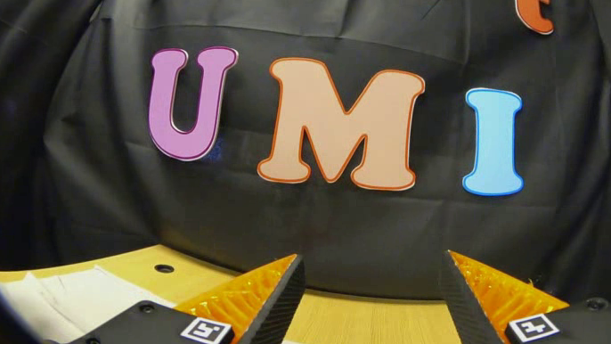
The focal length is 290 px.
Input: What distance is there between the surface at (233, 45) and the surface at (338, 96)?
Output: 29.7 cm
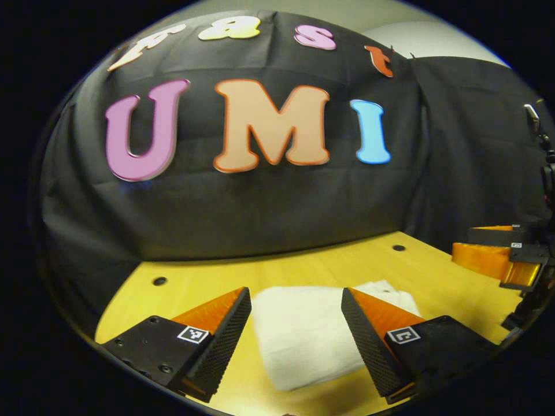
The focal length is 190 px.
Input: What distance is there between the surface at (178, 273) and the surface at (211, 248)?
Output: 16.5 cm
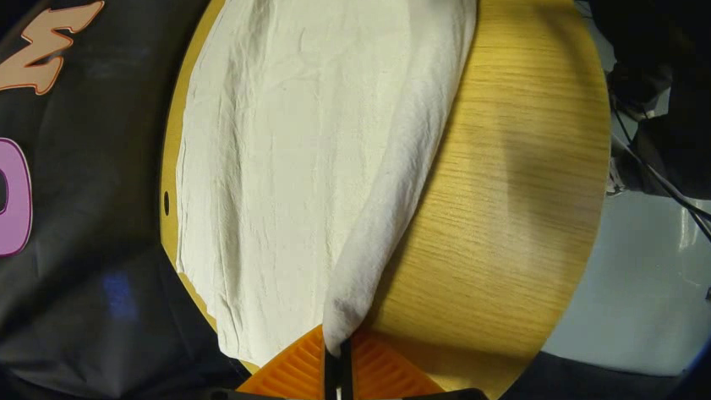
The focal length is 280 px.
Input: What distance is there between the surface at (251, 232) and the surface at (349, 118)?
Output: 11.3 cm
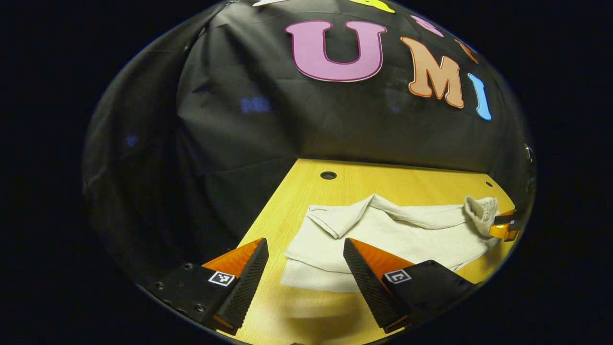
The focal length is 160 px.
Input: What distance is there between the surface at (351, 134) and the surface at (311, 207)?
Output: 31.2 cm
